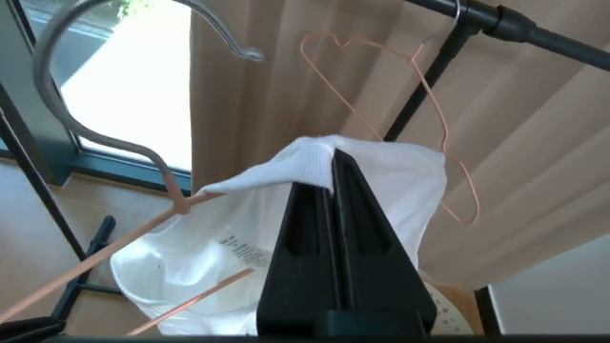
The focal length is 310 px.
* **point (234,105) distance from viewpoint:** 822 mm
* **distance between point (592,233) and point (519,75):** 785 mm
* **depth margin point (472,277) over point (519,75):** 750 mm
